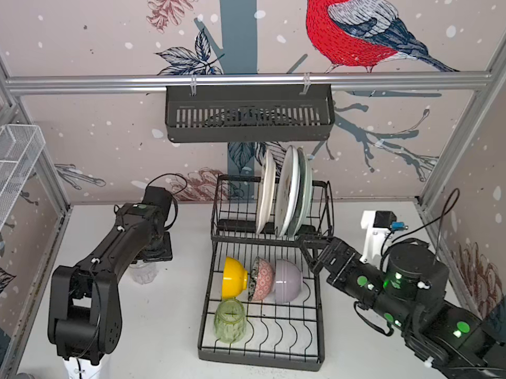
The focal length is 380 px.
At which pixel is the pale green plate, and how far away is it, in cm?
(305, 174), 75.4 cm
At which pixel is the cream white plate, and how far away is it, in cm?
(266, 191), 75.8 cm
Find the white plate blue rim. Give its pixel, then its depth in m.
(289, 195), 0.746 m
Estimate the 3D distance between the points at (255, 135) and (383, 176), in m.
0.526
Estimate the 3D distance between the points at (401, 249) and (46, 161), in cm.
101.6
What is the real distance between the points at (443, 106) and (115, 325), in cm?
99.4
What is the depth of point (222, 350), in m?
0.904
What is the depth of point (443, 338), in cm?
47.6
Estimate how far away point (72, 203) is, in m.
1.264
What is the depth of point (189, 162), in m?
1.168
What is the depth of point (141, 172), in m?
1.191
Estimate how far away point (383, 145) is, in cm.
112.6
